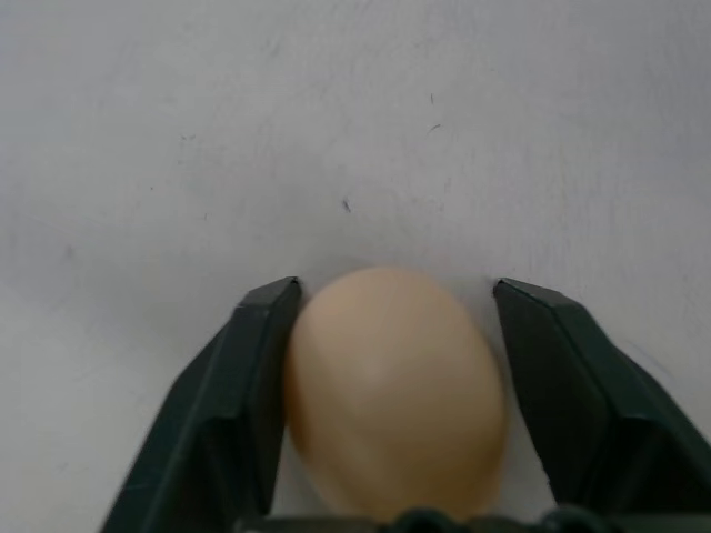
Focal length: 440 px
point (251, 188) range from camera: 0.112 metres
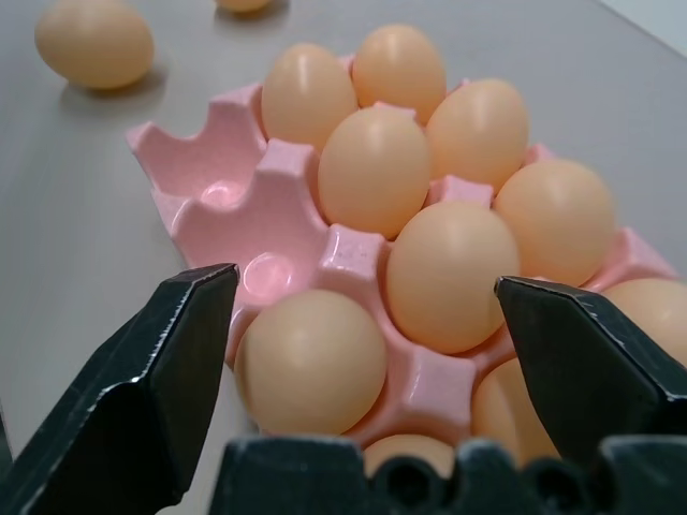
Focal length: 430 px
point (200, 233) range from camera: 0.141 metres
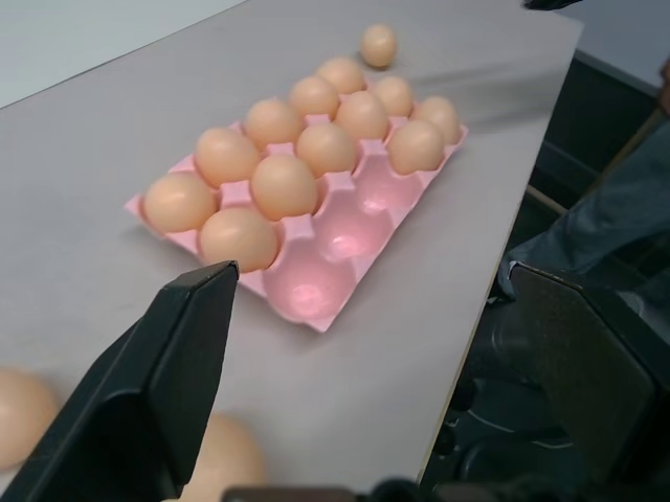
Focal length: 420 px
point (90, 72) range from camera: 0.343 metres
